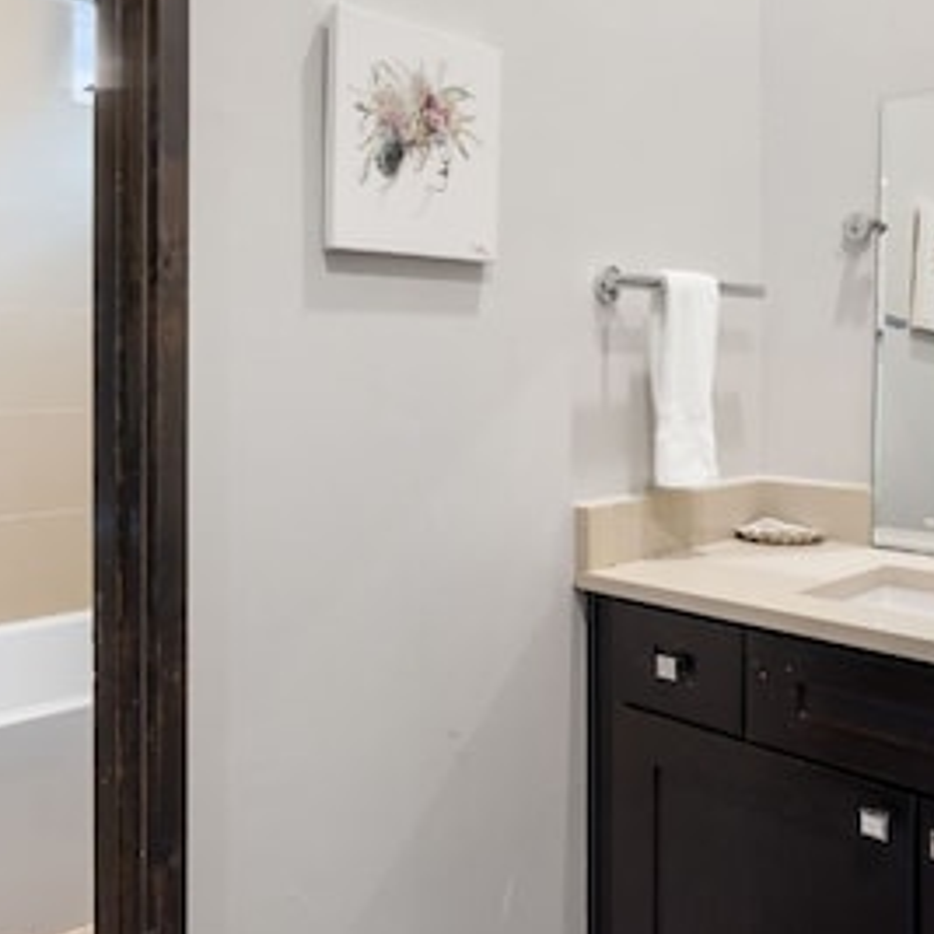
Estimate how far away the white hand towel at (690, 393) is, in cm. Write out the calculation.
Endpoints: (687, 269), (683, 490)
Real span ≈ 37.5 cm
Apparent span = sqrt((687 - 683)^2 + (490 - 269)^2) = 221 px
Focal length ≈ 1010 px
Distance from the camera = focal length * real span / apparent span = 1010 * 37.5 / 221 = 171.4 cm
